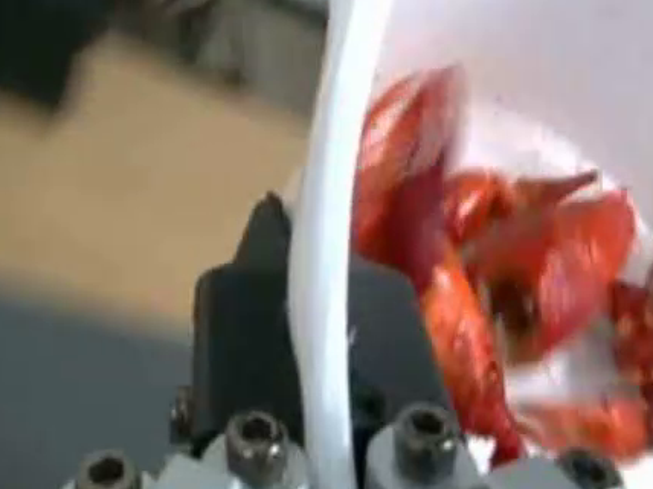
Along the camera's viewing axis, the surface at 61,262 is 0.436 meters out.
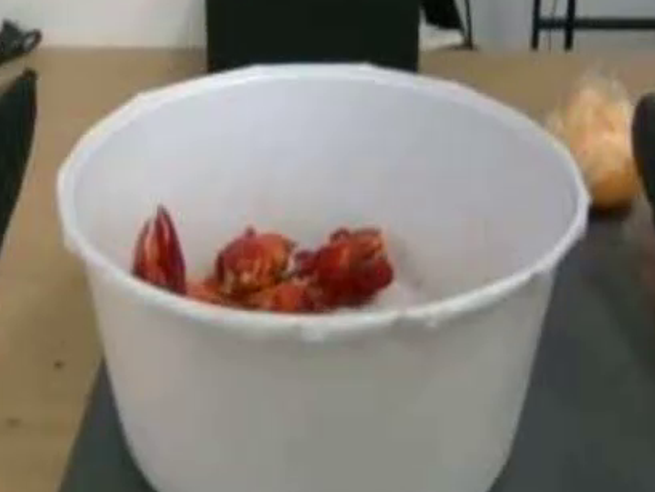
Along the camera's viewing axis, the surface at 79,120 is 0.664 meters out.
